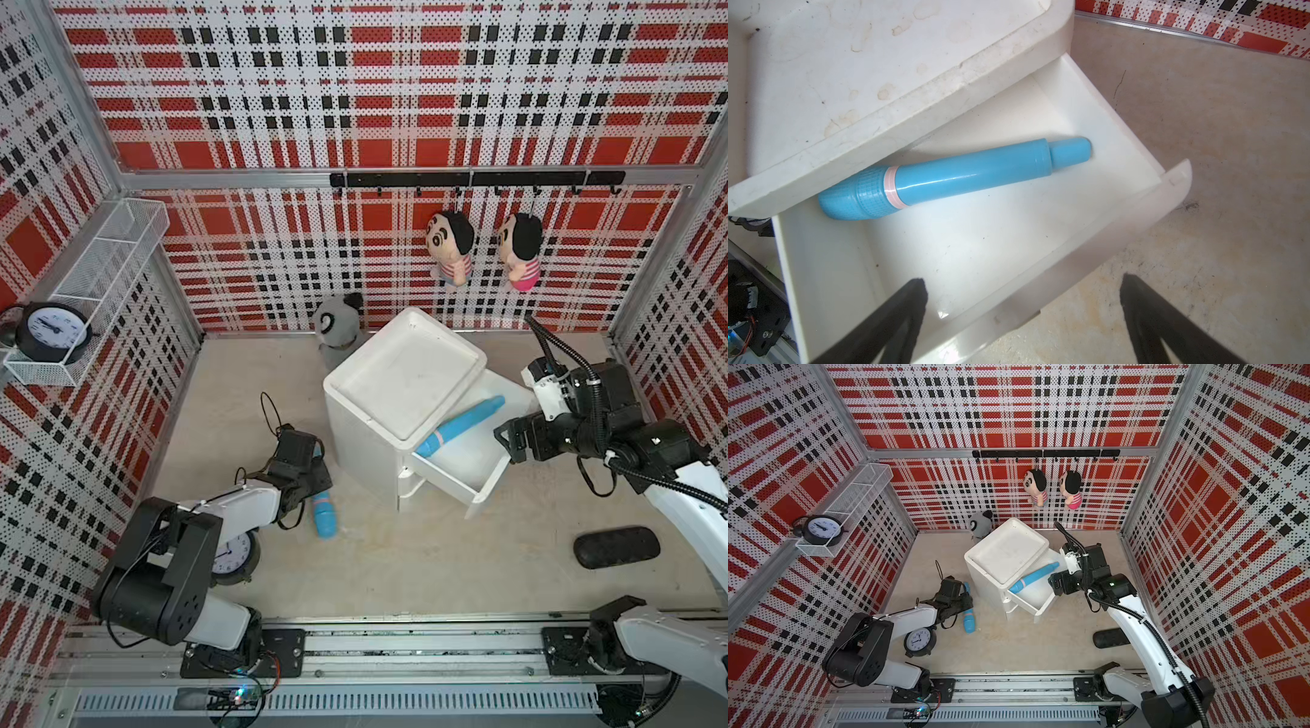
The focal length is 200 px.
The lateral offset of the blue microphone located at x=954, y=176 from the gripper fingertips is 5.7 centimetres left.
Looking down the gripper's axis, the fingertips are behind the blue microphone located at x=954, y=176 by 9.2 centimetres.
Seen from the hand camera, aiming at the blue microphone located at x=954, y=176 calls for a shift up.
